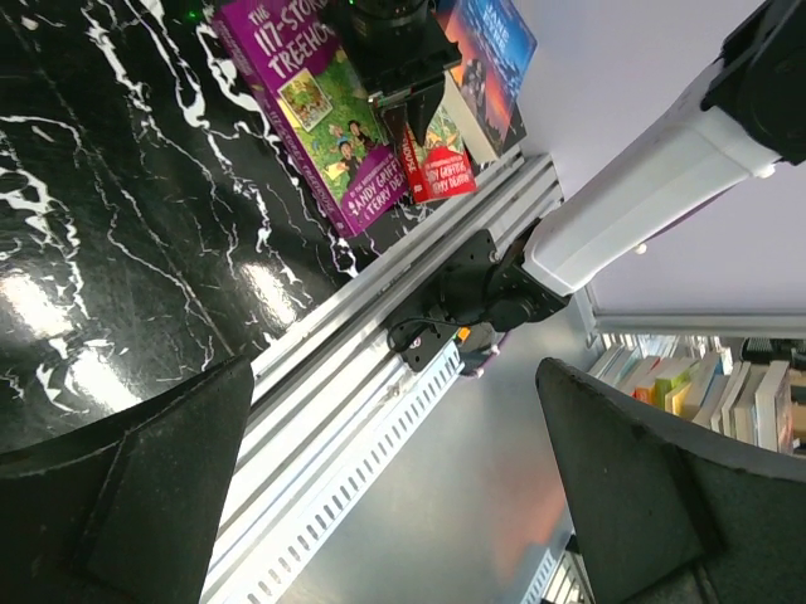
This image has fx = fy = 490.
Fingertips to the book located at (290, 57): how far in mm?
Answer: The fingertips are 334 millimeters from the book located at (290, 57).
